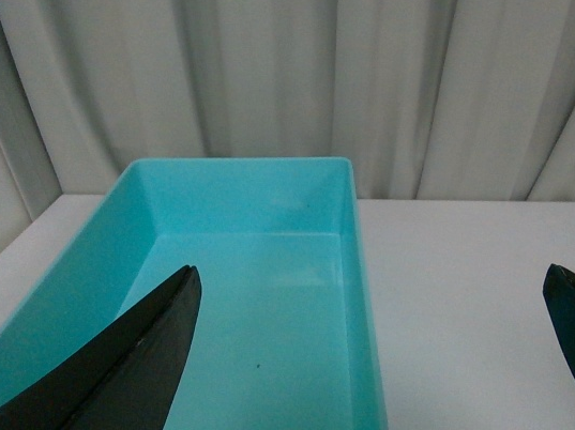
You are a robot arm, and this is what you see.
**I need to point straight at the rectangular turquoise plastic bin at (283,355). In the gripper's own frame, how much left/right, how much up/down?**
4.8 centimeters to the left, 25.4 centimeters down

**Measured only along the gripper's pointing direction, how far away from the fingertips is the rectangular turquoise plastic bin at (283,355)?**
17.1 centimeters

